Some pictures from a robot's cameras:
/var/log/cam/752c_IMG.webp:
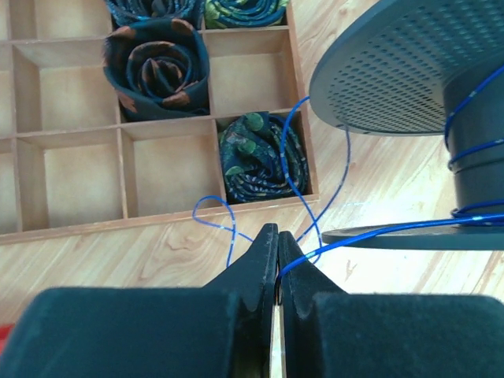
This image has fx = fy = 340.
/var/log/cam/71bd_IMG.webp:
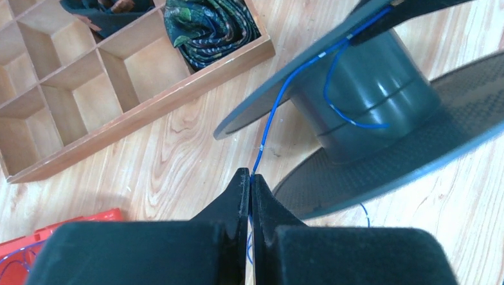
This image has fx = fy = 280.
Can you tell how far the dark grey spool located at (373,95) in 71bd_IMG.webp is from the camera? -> 15.5 centimetres
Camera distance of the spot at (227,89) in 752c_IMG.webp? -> 36.7 centimetres
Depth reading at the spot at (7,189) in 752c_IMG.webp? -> 34.1 centimetres
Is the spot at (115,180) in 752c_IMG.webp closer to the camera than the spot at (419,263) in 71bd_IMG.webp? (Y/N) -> N
